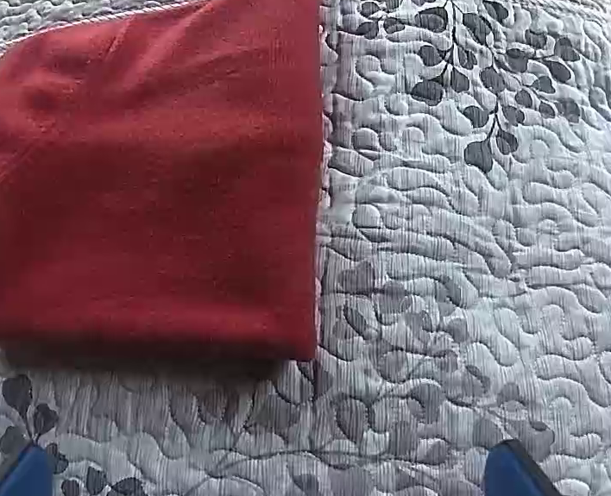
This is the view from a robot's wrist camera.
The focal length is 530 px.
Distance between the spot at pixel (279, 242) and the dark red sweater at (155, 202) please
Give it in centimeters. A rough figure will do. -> 8
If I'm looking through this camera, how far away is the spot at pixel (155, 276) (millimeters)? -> 315
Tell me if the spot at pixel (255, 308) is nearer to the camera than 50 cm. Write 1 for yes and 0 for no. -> 1
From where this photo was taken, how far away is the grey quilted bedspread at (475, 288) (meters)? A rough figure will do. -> 0.33
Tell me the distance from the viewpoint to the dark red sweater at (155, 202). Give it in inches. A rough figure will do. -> 13
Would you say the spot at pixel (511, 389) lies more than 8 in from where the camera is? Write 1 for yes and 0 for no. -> 1
